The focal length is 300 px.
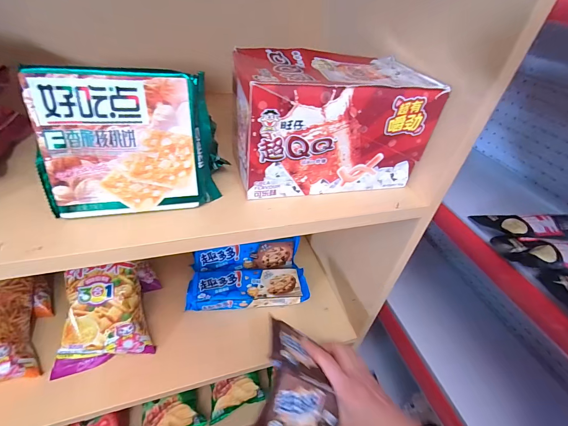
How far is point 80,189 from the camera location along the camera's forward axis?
262 mm

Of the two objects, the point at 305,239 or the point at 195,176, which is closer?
the point at 195,176

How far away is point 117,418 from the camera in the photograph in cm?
61.1

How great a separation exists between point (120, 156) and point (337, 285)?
0.466 m

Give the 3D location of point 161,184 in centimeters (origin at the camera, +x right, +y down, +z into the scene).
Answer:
(-11.6, -2.7, 28.1)

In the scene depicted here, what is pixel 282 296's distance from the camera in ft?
1.834

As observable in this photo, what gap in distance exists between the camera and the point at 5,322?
1.429 feet

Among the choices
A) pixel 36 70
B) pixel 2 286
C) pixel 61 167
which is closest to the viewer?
pixel 36 70

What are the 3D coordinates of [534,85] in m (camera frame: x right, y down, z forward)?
(0.530, -0.270, 0.627)

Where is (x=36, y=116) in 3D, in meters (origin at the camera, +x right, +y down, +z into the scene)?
(-0.195, -0.075, 0.232)

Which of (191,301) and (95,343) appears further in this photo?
(191,301)

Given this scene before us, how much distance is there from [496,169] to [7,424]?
983 millimetres

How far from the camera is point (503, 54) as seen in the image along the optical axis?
0.838 feet

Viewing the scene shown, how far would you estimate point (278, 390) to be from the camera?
35.3 centimetres

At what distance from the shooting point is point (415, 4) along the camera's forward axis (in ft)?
1.088

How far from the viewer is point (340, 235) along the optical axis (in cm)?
57.9

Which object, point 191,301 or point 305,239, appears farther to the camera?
point 305,239

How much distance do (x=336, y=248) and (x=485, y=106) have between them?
0.367 meters

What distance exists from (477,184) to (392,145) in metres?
0.467

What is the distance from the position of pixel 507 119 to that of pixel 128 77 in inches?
31.75

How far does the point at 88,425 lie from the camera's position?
1.960 feet

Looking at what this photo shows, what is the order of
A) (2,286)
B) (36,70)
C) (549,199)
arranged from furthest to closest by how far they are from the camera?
(549,199) > (2,286) > (36,70)

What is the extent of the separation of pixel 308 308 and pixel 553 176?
1.937 feet
